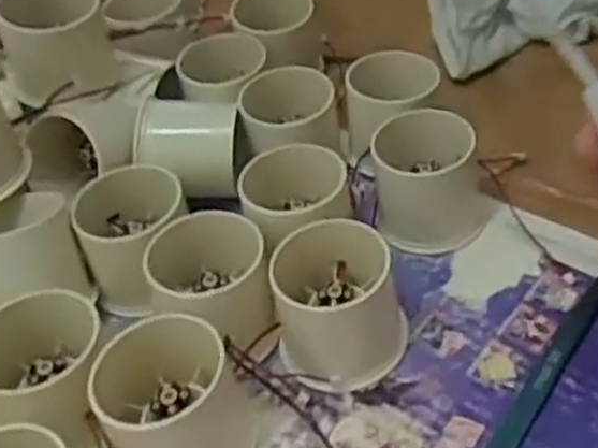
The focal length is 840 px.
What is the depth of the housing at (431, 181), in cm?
42.2
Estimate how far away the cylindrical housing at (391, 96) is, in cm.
46.2
